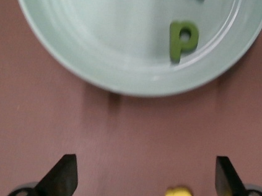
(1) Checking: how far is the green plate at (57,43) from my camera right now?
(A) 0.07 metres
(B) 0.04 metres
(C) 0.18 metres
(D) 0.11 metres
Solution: (C)
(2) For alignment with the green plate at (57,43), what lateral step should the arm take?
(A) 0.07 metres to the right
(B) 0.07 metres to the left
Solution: (B)
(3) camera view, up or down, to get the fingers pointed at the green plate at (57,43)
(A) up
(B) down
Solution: (A)
